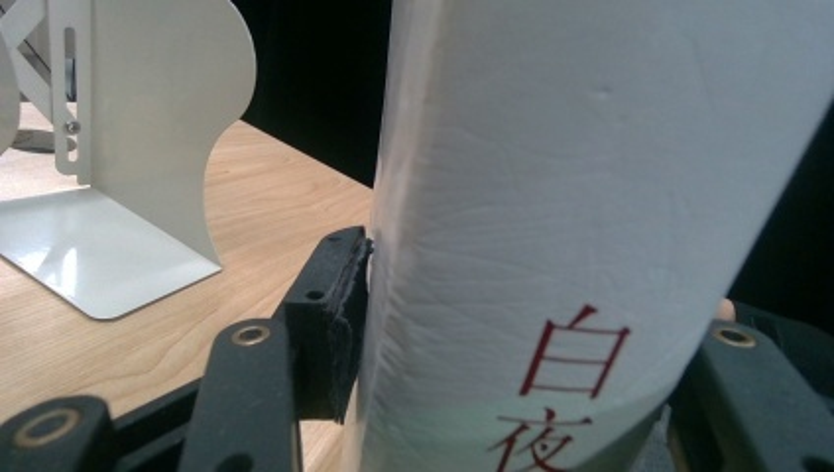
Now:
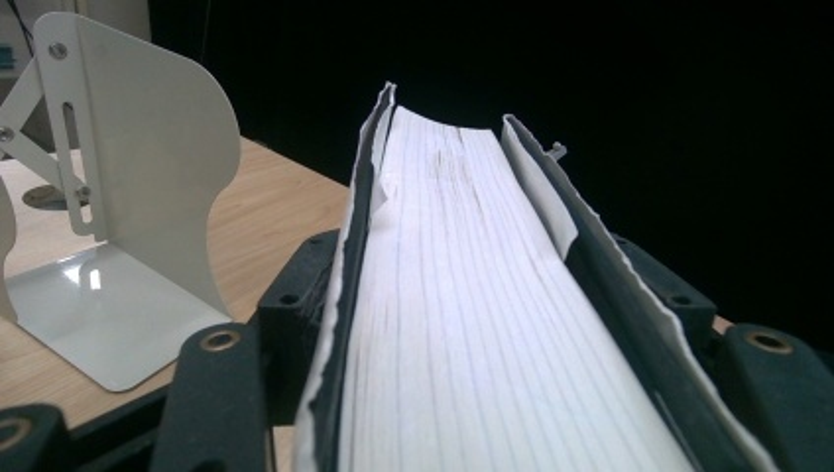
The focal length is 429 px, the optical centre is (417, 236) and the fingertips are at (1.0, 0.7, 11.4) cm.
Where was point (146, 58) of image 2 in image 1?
out of view
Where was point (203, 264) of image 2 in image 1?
[197, 212]
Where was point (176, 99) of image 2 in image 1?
[189, 27]
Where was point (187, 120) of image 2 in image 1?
[199, 51]
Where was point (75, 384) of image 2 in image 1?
[55, 308]
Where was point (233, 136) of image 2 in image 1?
[247, 68]
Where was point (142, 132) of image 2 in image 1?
[148, 65]
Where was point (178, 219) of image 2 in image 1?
[174, 159]
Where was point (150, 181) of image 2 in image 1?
[149, 119]
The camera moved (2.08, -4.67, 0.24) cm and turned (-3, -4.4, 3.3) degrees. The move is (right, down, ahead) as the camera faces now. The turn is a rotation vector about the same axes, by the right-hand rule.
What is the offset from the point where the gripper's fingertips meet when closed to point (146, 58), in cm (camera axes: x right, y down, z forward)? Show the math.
Match in image 1: out of view, so can't triangulate
Depth ≈ 24.8 cm
Right of the camera ≈ -15.9 cm
Down from the camera ≈ -10.5 cm
From the fingertips = (right, down, depth) - fingertips = (-15.9, -10.5, 24.8) - (1.0, 0.7, 11.4) = (-16.9, -11.2, 13.4) cm
Between the fingers? no
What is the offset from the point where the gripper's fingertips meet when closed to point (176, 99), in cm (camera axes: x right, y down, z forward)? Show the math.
Match in image 1: (189, 27)
Lens distortion: small
Corrected for the turn = (189, 27) rotated by (3, 4.4, -3.3) degrees = (212, 20)
Parallax in y = 20 - 99 = -79 px
Pixels from centre = 20 - 236 = -216 px
Depth = (focal length × move down - pixels from centre × move ahead) / parallax = (429 × (-4.67) - (-216) × 0.24) / (-79) = (-2003.43 - (-51.84)) / (-79) = -1951.59 / (-79) = 24.7 cm
Right of the camera ≈ -14.1 cm
Down from the camera ≈ -8.0 cm
From the fingertips = (right, down, depth) - fingertips = (-14.1, -8.0, 24.7) - (1.0, 0.7, 11.4) = (-15.1, -8.7, 13.3) cm
Between the fingers? no
